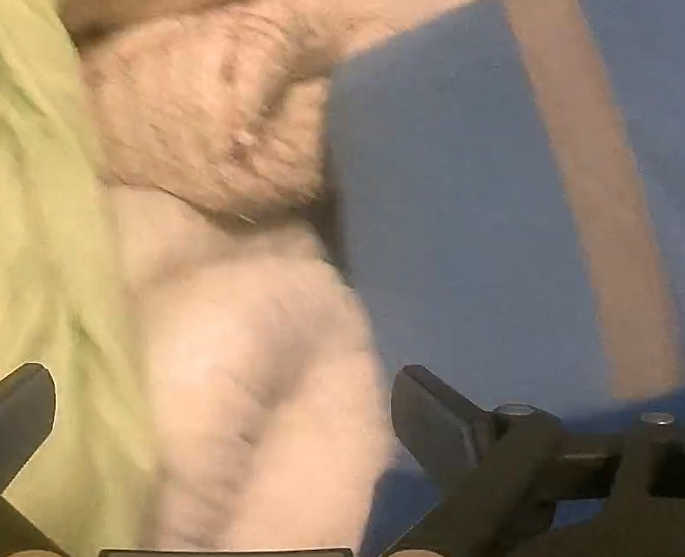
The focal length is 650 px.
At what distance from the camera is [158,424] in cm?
32.5

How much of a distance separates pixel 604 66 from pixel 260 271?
0.247 meters

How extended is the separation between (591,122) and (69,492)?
325mm

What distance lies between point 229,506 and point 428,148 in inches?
9.54

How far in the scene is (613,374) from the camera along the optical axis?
35.0 cm

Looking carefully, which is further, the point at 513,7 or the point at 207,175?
the point at 207,175

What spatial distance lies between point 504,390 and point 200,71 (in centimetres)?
30.1

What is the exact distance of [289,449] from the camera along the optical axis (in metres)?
0.379

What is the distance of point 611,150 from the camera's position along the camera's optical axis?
33.3 centimetres

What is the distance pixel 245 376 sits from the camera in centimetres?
36.8

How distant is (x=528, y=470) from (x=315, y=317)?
320 mm

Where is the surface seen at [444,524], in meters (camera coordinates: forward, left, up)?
(0.073, -0.013, -0.029)

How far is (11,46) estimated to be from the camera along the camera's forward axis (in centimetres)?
29.1

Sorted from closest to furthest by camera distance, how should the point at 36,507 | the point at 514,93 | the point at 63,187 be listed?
the point at 36,507 → the point at 63,187 → the point at 514,93

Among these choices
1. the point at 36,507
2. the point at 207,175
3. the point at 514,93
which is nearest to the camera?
the point at 36,507

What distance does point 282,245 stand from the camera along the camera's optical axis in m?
0.449

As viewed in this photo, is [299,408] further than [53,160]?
Yes

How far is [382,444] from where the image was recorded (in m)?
0.392

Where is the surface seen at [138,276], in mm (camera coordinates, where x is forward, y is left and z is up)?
(408, 134, 1)

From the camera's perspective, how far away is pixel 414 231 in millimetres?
395

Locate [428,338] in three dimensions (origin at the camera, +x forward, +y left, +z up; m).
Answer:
(0.396, -0.054, -0.037)

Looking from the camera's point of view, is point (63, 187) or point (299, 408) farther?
point (299, 408)

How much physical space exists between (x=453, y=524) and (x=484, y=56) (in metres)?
0.344
